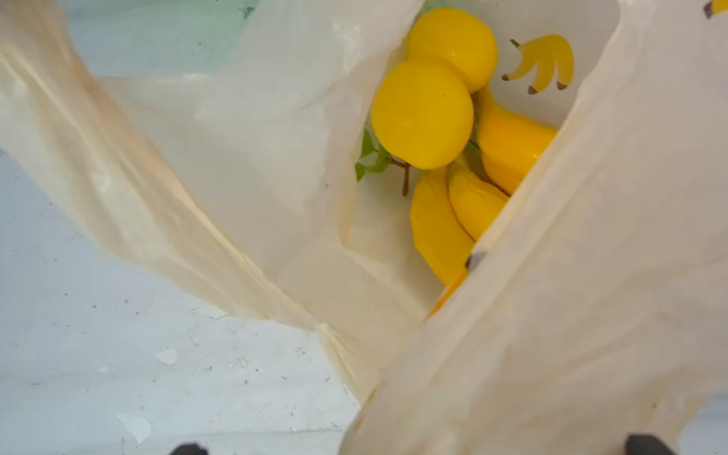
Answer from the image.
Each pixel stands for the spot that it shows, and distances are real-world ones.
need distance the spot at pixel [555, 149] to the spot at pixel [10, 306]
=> Estimated: 45.1 cm.
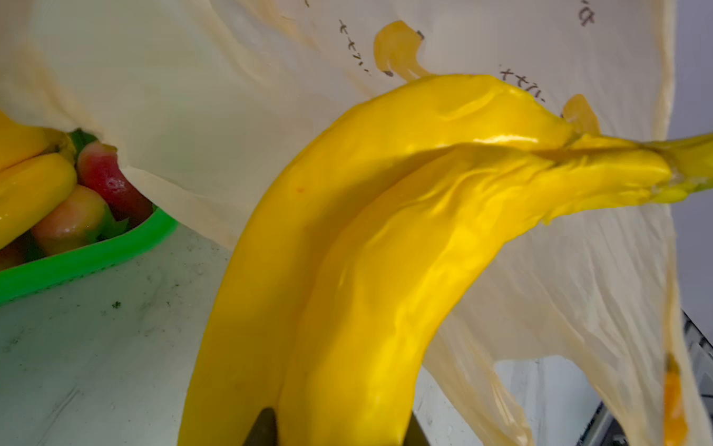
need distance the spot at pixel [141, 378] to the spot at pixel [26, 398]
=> Estimated: 7.2 cm.
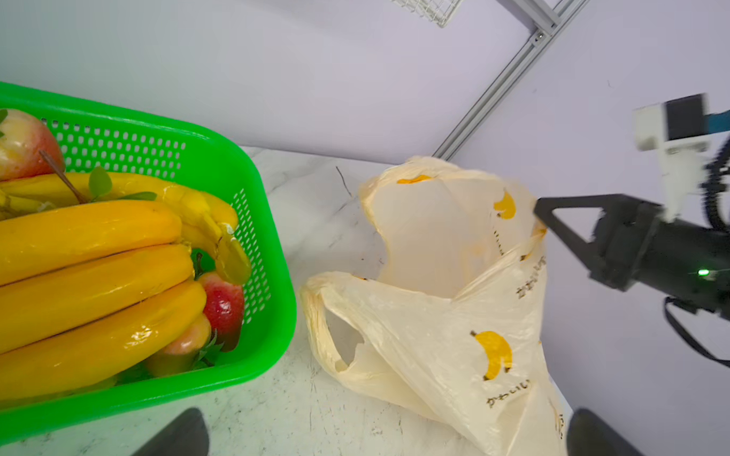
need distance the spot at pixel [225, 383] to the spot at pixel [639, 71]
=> Estimated: 76.1 cm.
